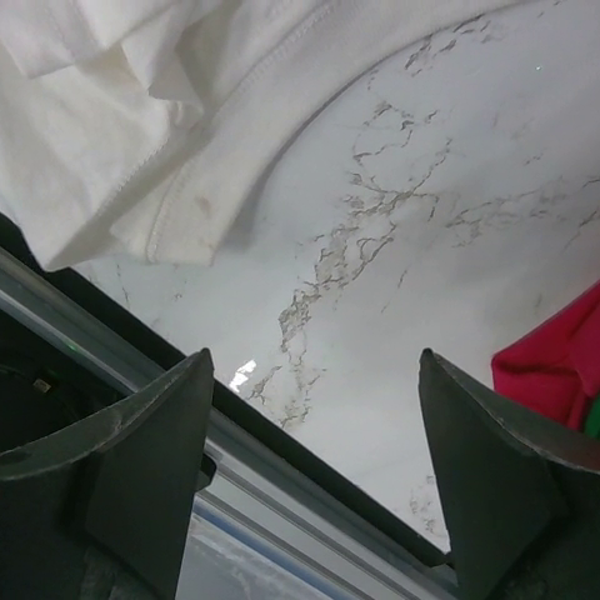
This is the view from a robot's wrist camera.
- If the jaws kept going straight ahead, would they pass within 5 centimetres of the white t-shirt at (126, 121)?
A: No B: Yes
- A: No
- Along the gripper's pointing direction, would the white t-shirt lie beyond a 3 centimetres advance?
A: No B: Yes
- B: Yes
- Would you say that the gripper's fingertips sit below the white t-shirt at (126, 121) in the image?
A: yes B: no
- A: yes
